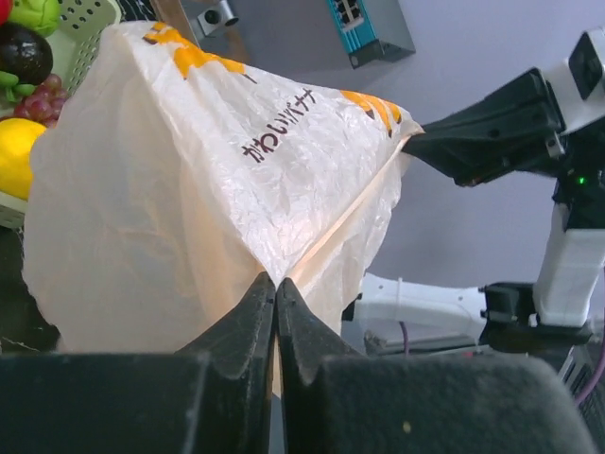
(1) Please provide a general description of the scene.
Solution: Two robotic grippers hold a thin, translucent plastic bag printed with dark Japanese text and orange shapes. A light green basket of produce, including grapes and a yellow item, stands at the upper left. The surface behind the bag is a plain grey.
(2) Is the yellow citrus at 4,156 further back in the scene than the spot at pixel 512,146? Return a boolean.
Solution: False
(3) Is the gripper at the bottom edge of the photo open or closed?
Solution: The gripper is closed, with its tips pinching the material in front of it.
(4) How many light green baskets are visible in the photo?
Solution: One basket
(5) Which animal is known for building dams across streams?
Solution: The beaver
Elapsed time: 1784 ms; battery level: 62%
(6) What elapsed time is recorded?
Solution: 1784 ms
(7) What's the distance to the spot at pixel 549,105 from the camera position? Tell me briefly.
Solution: 34.4cm.
